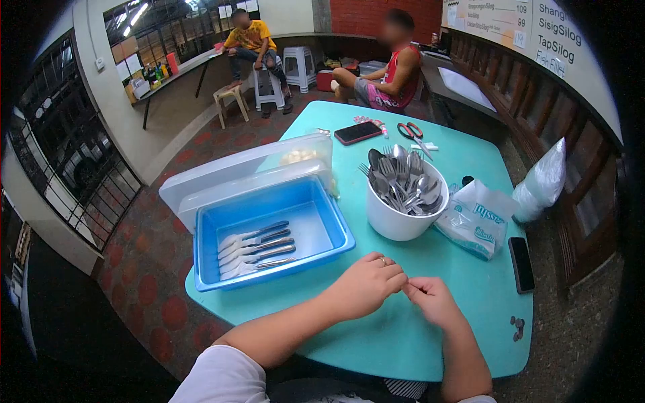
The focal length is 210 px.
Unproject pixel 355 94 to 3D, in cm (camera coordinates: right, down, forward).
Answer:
(27.2, -77.1, 124.4)

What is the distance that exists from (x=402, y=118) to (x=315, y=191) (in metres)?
0.543

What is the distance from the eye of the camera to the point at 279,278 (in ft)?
1.321

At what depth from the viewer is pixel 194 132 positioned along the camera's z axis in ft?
6.542

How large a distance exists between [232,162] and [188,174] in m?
0.077

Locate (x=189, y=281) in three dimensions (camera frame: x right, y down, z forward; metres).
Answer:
(-0.292, 0.171, 0.388)

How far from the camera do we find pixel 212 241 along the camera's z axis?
0.425 m

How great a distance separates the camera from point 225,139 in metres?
2.006

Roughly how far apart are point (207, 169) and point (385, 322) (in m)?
0.407

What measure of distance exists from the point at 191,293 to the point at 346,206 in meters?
0.429

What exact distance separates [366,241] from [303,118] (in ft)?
1.795

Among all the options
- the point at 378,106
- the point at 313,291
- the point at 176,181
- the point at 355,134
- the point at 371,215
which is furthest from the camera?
the point at 378,106

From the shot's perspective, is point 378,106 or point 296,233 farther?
point 378,106

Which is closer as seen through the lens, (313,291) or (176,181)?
(176,181)

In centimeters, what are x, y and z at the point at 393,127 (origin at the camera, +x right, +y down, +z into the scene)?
(29.2, -30.2, 69.7)

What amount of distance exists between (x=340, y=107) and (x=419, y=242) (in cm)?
64.2

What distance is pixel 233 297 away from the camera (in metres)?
0.373

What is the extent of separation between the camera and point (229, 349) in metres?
0.243

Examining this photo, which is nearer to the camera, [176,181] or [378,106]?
[176,181]

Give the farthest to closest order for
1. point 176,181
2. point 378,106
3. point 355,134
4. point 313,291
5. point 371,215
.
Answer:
point 378,106, point 355,134, point 371,215, point 313,291, point 176,181

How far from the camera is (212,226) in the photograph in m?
0.443

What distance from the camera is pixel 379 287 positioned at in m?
0.249

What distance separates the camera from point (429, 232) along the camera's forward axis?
0.428 m
